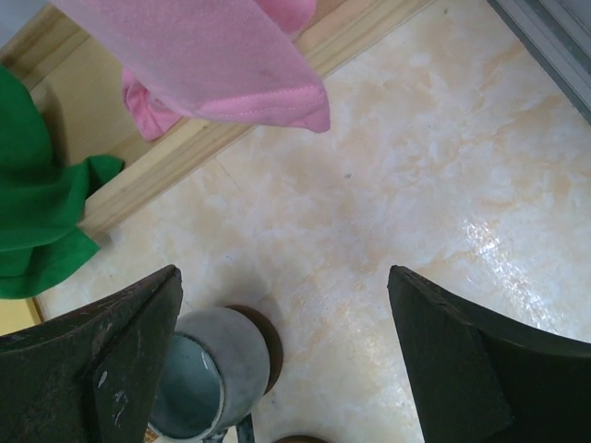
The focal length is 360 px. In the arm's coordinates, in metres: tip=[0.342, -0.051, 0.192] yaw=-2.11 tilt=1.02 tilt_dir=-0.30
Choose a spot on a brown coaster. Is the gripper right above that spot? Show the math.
Brown coaster: at (271, 337)
Where the gripper would land: (360, 268)
Error right in the picture ≈ -0.082 m
Error up in the picture ≈ -0.064 m
Picture right, in the arm's axes = (cos(yaw), sin(yaw)) = (cos(-2.11), sin(-2.11)) = (-0.513, -0.858)
Picture up, in the arm's axes = (-sin(yaw), cos(yaw)) = (0.858, -0.513)
Move = error right × picture right + error up × picture up = -0.082 × (-0.513, -0.858) + (-0.064) × (0.858, -0.513) = (-0.013, 0.103) m
Goal = tip + move = (0.342, -0.051) + (-0.013, 0.103) = (0.329, 0.052) m
Length of the move = √((-0.013)² + 0.103²) = 0.104 m
Lined up (within 0.02 m)? 0.104 ≥ 0.02, so no
